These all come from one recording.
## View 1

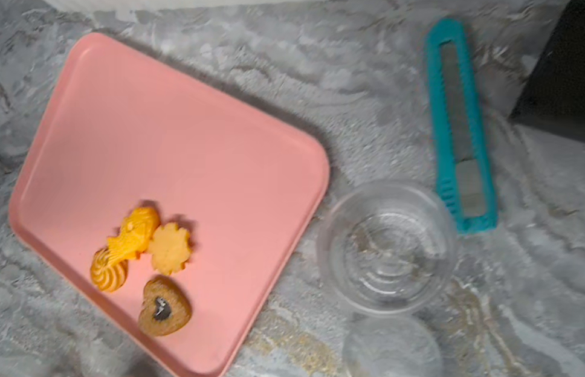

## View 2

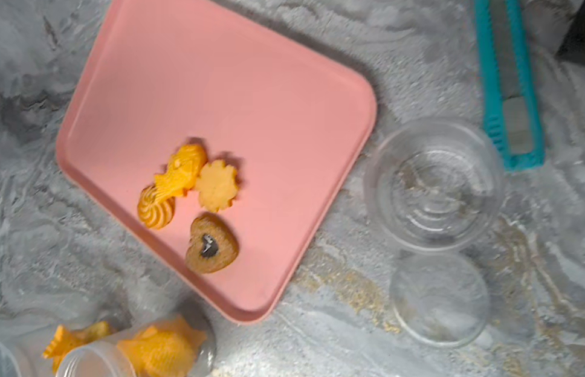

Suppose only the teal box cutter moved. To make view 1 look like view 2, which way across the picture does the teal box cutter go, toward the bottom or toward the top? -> toward the top
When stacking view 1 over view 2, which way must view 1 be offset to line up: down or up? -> up
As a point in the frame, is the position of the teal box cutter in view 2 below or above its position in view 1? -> above
